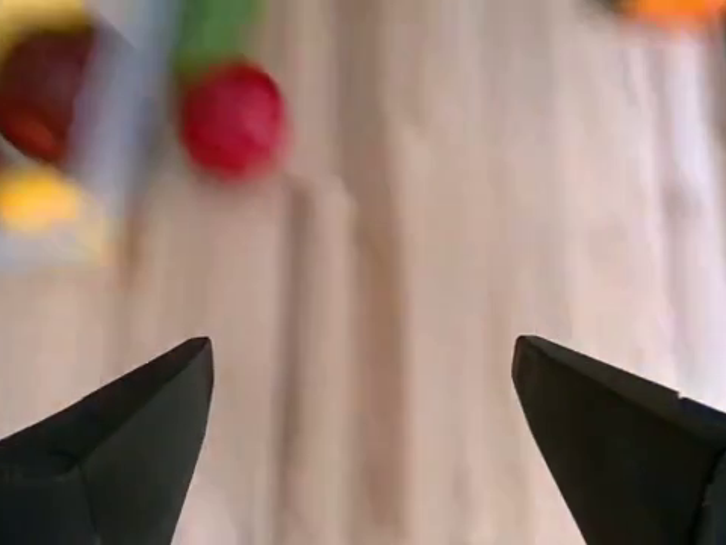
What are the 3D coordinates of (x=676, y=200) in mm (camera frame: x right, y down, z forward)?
(261, -60, 427)

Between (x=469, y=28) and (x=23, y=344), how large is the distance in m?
0.393

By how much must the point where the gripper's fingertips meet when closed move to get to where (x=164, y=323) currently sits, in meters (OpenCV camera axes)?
(-0.124, 0.012, 0.181)

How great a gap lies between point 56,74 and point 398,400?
0.273m

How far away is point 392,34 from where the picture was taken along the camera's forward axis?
14.94 inches

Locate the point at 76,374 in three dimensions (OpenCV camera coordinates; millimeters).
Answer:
(-167, 59, 271)

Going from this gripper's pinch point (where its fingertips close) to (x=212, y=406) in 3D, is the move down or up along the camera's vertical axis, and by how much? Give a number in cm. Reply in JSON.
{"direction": "down", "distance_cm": 6.2}

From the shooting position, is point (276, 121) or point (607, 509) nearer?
point (607, 509)

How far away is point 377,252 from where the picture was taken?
341mm

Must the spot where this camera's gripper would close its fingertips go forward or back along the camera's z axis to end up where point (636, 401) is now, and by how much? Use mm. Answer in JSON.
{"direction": "back", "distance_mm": 34}

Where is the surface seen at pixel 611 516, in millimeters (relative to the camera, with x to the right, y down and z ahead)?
(39, 39, 80)

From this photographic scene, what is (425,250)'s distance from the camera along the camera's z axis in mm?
352

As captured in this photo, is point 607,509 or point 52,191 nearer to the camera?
point 607,509

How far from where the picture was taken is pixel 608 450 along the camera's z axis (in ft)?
0.261

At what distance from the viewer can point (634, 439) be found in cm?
7.4

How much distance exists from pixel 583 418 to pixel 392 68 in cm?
33.9

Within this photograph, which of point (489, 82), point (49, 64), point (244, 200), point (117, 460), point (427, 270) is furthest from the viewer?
point (489, 82)

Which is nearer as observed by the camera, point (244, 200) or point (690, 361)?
point (244, 200)

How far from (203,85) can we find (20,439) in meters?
0.249

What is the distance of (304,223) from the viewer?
330 mm

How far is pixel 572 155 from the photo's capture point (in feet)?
1.331

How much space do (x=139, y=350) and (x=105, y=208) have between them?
0.288ft

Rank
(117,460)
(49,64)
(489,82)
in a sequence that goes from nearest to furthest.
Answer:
(117,460) < (49,64) < (489,82)

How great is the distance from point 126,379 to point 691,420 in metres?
0.086

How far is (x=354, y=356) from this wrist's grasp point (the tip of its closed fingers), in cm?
21.5

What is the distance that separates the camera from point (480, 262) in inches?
14.27

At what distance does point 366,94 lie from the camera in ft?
1.190
